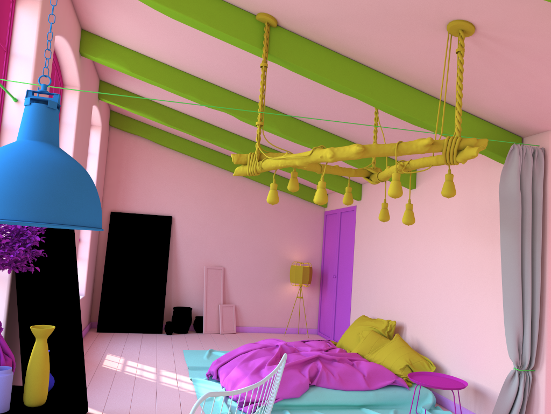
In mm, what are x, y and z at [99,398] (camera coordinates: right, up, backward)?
(-1847, -1947, -5001)

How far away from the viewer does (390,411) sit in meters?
5.24

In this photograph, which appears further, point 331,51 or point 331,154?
point 331,51

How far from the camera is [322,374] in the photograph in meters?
5.31

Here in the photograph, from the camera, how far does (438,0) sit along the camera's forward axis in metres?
3.18

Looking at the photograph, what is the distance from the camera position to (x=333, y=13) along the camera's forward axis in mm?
3706

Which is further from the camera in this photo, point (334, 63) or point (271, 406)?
point (334, 63)

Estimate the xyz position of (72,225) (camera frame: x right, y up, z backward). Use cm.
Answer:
(-70, -4, -165)

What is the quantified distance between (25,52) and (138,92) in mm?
3560

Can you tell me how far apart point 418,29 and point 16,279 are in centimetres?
351

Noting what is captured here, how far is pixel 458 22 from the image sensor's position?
3.29 m

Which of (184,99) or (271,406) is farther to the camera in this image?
(184,99)

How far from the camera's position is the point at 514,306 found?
14.0 ft

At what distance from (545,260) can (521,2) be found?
2.36 m

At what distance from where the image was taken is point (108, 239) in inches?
352

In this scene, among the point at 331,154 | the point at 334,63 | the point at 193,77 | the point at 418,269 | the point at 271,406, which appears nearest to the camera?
the point at 271,406

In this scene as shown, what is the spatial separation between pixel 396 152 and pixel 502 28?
1086 millimetres

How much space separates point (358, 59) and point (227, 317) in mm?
6378

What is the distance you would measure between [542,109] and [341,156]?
6.49 ft

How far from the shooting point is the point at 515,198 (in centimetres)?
432

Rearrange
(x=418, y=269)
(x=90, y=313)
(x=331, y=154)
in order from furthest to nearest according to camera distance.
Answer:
1. (x=90, y=313)
2. (x=418, y=269)
3. (x=331, y=154)

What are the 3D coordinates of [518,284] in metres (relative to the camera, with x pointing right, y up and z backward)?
(2.18, -0.64, -4.27)

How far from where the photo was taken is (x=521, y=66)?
3.57m
